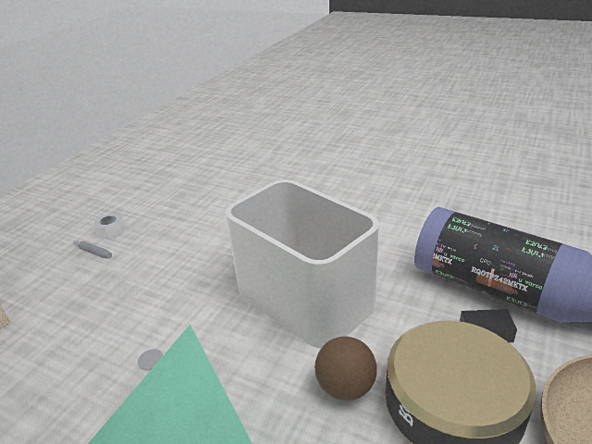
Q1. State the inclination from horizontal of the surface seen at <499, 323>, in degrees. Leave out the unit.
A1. 0

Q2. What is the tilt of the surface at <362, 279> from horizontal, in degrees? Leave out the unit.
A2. 90

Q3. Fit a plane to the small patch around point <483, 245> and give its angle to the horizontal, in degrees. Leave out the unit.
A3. 36

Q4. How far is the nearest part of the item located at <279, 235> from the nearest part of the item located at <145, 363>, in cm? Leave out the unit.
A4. 7.8

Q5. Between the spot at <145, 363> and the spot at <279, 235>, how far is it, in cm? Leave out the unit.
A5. 15.1

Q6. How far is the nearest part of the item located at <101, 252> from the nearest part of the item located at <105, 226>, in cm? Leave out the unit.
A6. 1.5

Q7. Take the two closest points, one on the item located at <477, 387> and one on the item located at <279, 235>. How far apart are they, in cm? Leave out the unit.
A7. 4.5

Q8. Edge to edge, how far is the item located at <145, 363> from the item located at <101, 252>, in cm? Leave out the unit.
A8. 13.0

